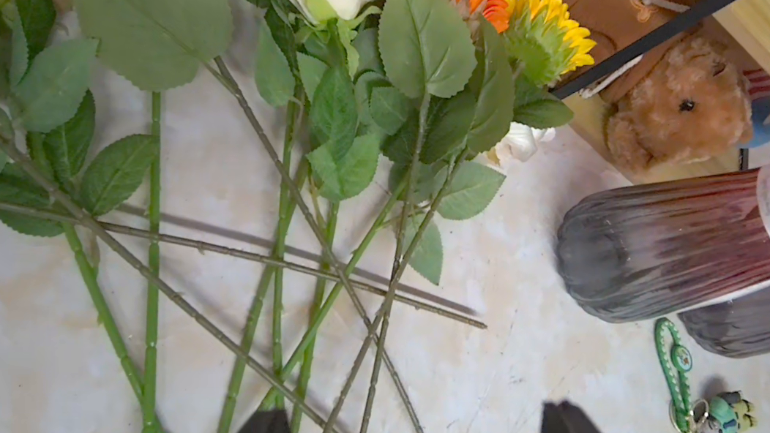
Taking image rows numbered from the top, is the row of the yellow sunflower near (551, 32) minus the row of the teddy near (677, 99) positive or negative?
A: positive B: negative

B: negative

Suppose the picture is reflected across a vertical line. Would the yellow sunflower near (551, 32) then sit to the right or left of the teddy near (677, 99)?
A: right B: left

A: right

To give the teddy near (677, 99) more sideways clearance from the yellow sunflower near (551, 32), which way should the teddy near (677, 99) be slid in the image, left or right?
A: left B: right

B: right

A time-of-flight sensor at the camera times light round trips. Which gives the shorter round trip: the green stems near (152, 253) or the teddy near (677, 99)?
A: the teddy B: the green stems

B: the green stems

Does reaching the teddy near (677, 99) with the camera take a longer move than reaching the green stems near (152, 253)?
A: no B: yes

B: yes

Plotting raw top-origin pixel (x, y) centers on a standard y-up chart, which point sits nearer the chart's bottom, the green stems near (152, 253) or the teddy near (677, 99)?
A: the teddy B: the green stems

A: the teddy

